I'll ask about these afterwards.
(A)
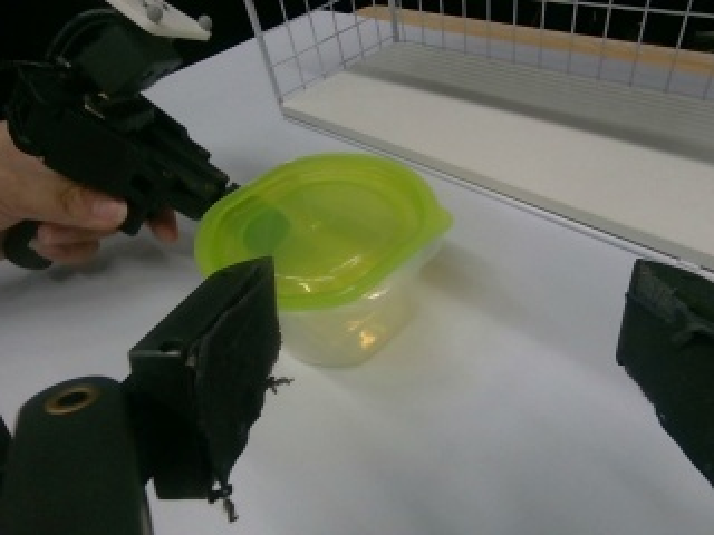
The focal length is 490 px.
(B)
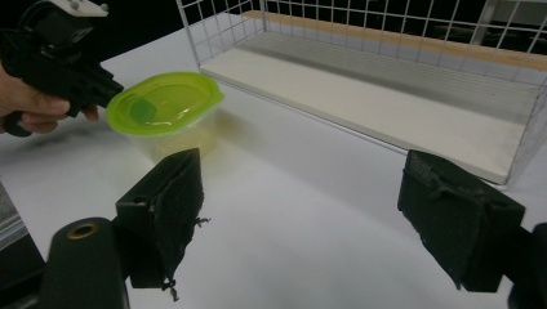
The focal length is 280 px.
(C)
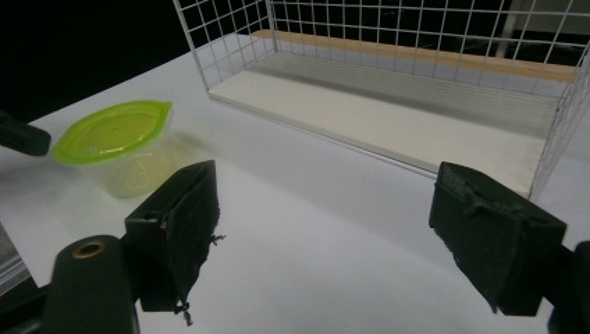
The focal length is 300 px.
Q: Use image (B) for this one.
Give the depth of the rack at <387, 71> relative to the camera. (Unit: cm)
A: 35.3
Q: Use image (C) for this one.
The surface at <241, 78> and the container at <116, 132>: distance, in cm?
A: 21.1
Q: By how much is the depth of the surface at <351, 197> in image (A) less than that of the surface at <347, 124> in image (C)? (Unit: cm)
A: 8.7
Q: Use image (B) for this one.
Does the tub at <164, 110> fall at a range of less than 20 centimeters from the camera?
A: no
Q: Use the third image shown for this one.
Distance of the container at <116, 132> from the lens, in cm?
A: 29.3
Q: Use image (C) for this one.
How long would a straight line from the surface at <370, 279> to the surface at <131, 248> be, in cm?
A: 17.7
